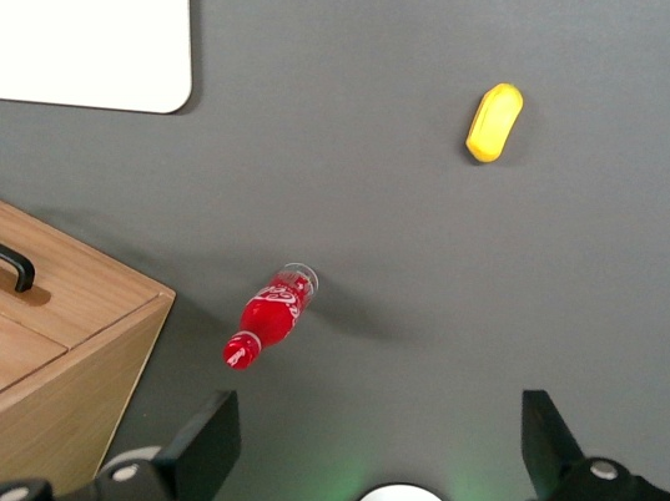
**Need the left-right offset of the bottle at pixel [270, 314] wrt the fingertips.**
123 mm to the left.

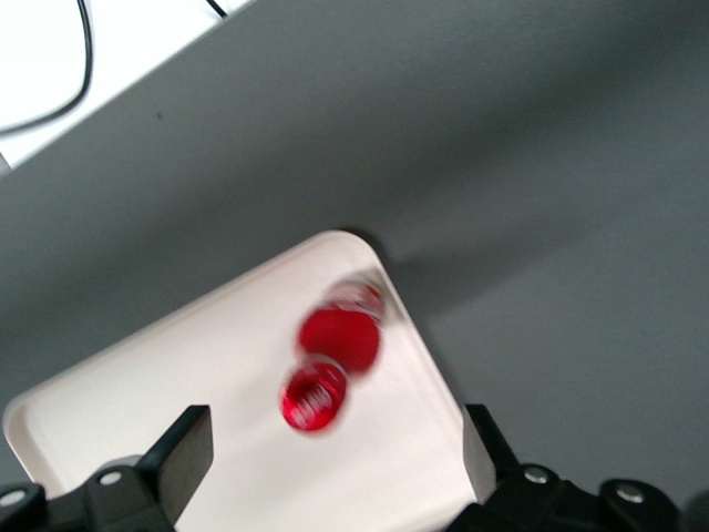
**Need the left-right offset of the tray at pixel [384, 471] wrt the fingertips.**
30 mm to the right.

